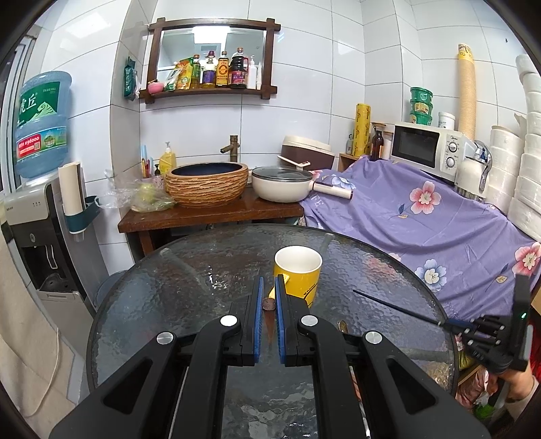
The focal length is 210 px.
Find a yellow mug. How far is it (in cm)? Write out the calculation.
Position in the image: (298, 270)
Opposite edges: (273, 270), (318, 279)
Span in the image = √((318 - 273)² + (279 - 270)²) = 46 px
Real span ≈ 7.8 cm
Depth = focal length × real span / span in the image = 210 × 7.8 / 46 = 35.6 cm
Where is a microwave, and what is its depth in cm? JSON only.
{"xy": [426, 149], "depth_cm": 76.5}
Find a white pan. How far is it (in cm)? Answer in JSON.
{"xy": [284, 186], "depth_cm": 83.3}
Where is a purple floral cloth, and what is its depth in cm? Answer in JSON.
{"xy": [423, 220], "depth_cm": 71.0}
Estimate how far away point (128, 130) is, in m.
0.746
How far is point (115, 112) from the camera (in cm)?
56.5
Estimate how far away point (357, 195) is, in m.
0.864
